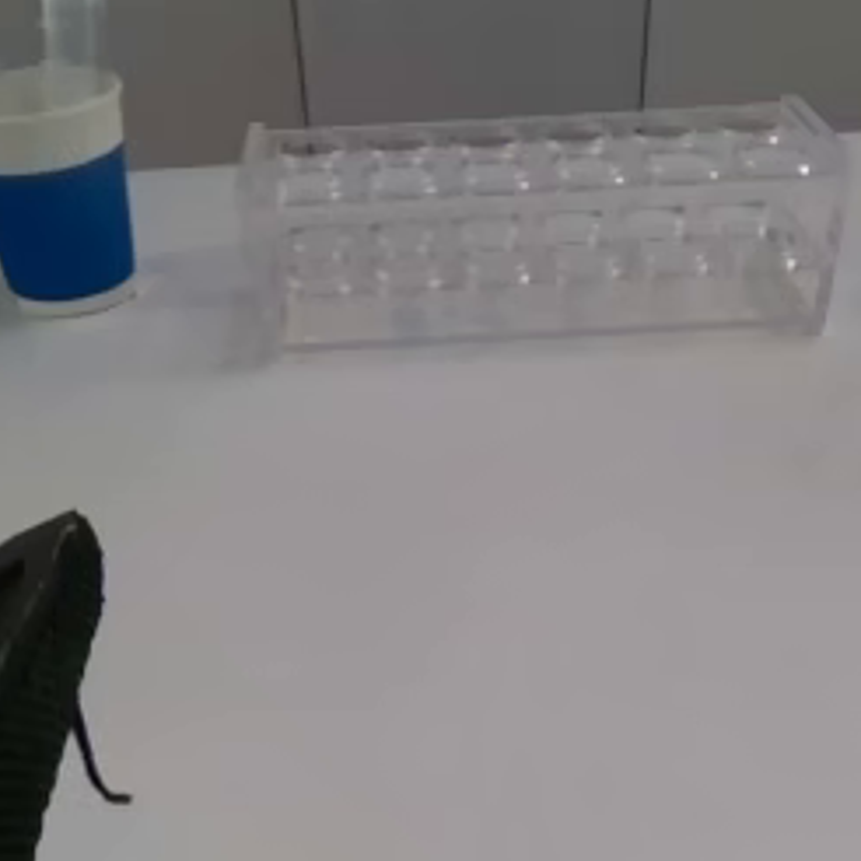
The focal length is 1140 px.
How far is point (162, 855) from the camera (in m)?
0.28
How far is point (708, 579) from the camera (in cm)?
35.3
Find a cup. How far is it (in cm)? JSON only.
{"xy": [29, 117], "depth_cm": 45.2}
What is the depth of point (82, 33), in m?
0.46
